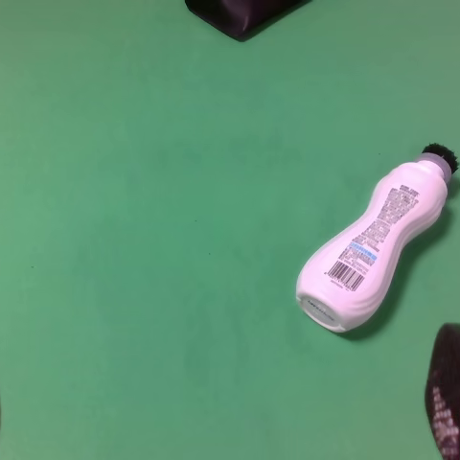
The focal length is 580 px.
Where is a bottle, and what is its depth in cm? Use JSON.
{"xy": [346, 278], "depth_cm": 33.8}
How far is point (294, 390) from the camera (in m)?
0.342
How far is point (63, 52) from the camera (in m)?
0.484
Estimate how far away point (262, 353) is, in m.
0.354
